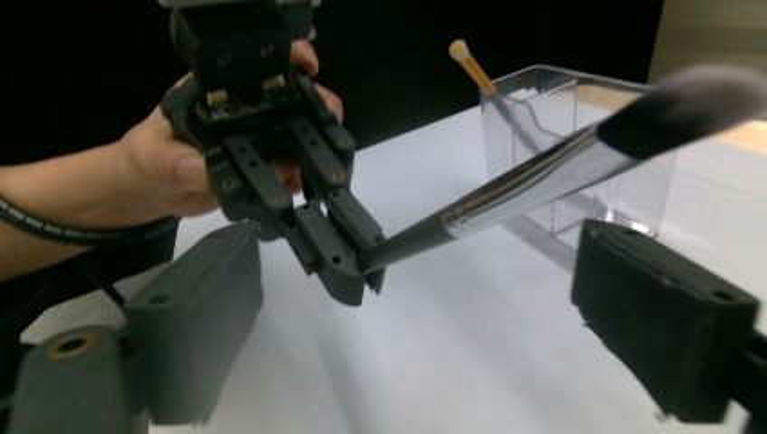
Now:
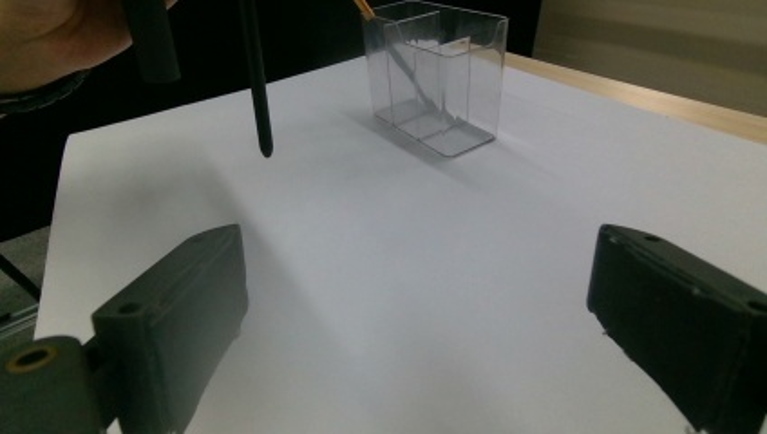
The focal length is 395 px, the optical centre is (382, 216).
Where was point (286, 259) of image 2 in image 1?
[405, 411]
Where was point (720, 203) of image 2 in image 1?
out of view
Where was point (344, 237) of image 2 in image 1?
[474, 384]
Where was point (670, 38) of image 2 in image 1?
out of view
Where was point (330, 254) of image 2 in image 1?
[458, 409]
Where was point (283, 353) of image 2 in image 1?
out of view
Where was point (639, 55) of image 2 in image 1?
out of view
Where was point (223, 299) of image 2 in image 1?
on the gripper
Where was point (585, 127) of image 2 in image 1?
out of view
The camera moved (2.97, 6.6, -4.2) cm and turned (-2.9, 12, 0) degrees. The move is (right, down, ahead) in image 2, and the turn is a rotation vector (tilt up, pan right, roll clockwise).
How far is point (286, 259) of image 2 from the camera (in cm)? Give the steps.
Match in image 1: (405, 411)
Lens distortion: small
With the camera's turn undone = (405, 411) rotated by (2.9, -12, 0) degrees = (322, 388)
Disparity in y = 388 − 259 = 129 px
Pixels from centre = 388 − 216 = 172 px
Depth = (focal length × move down − pixels from centre × move ahead) ÷ disparity = (395 × 6.6 − 172 × (-4.2)) ÷ 129 = (2607 − (-722.4)) ÷ 129 = 3329.4 ÷ 129 = 25.8 cm
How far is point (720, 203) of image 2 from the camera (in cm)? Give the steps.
Match in image 1: out of view, so can't triangulate
Depth by eye ≈ 25.4 cm
